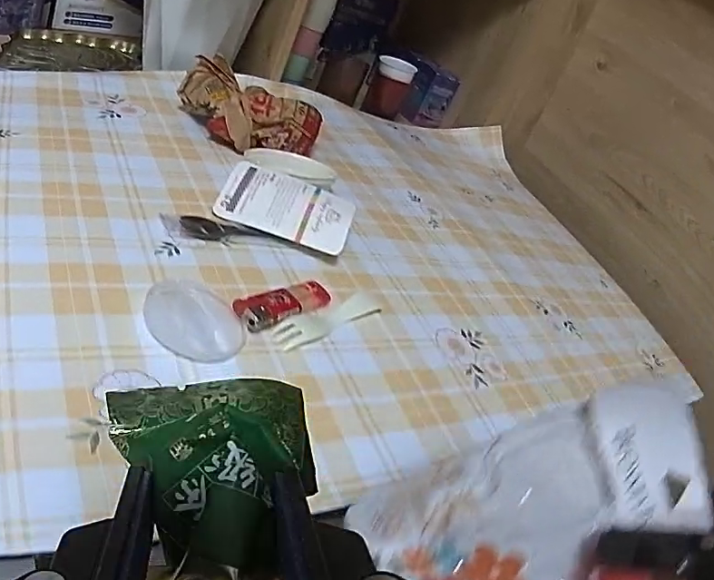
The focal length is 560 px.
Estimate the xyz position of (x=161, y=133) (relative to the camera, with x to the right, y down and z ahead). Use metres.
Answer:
(-0.187, -0.158, 0.515)

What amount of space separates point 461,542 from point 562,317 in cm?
41.4

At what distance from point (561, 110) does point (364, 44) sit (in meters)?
0.402

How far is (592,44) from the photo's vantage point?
34.94 inches

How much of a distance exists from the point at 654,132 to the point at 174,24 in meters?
0.748

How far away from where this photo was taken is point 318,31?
752 millimetres

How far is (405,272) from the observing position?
1.649 feet

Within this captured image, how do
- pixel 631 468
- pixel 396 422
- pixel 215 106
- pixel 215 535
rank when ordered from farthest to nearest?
pixel 215 106 > pixel 396 422 > pixel 631 468 > pixel 215 535

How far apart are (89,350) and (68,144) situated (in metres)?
0.249

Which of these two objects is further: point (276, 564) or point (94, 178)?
point (94, 178)

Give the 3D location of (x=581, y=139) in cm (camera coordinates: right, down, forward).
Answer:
(41.6, -26.8, 92.5)

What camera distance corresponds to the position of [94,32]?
0.782 meters

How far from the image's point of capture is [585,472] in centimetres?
20.8

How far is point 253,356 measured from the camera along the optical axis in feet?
1.107

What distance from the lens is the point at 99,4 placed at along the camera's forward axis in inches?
29.81

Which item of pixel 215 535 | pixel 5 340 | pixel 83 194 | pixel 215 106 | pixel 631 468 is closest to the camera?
pixel 215 535

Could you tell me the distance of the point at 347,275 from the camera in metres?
0.455

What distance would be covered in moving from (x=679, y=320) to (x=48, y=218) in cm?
84.9

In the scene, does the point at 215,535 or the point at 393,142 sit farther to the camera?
the point at 393,142

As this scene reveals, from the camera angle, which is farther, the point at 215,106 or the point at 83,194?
the point at 215,106

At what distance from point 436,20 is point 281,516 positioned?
1.113 m

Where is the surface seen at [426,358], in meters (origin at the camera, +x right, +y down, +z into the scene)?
(0.053, 0.050, 0.418)

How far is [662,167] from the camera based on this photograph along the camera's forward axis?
2.631ft
